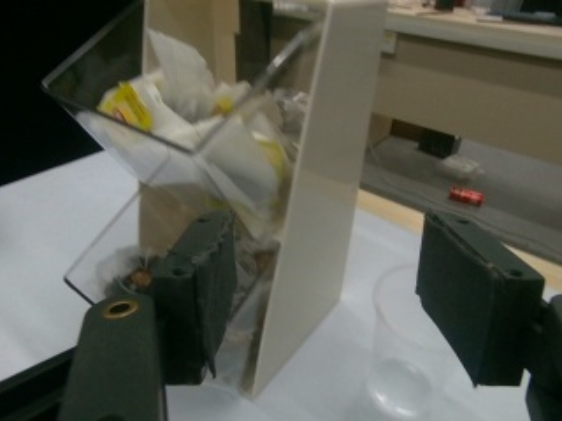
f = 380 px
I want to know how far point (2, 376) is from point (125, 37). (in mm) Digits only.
258

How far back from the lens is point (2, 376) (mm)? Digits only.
285

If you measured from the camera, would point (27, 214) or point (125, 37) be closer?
point (125, 37)

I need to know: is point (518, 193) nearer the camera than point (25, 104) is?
No

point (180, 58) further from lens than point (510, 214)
No

